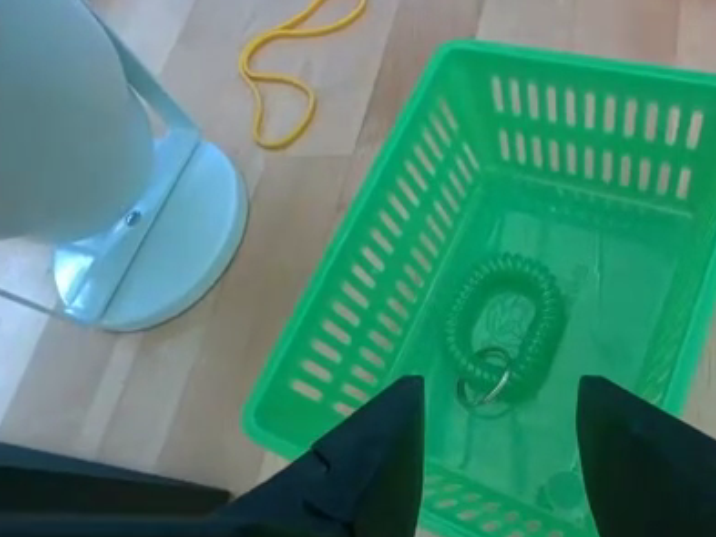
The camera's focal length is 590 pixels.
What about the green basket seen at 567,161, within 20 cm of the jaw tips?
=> yes
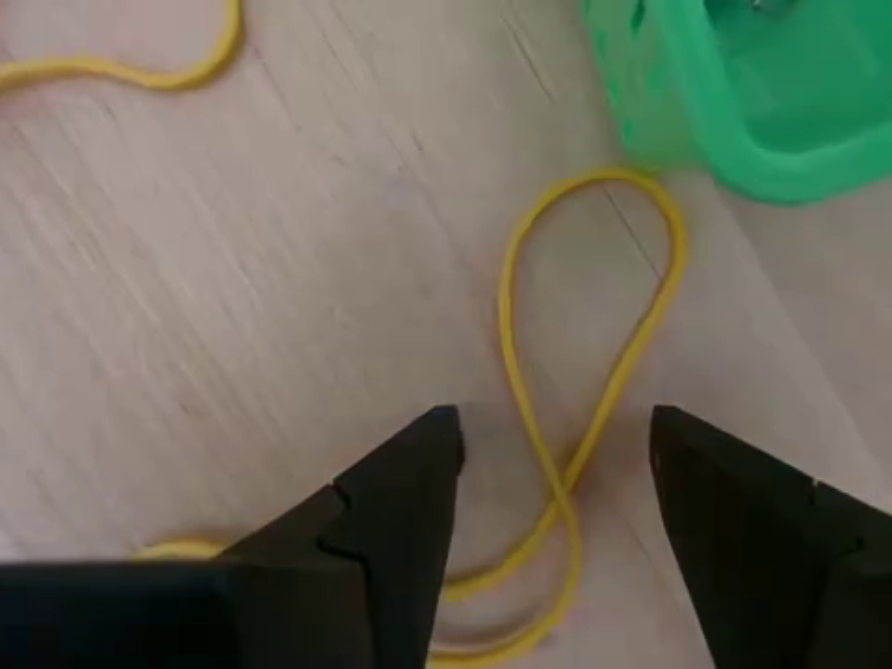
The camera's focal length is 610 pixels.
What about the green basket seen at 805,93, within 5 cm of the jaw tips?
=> no
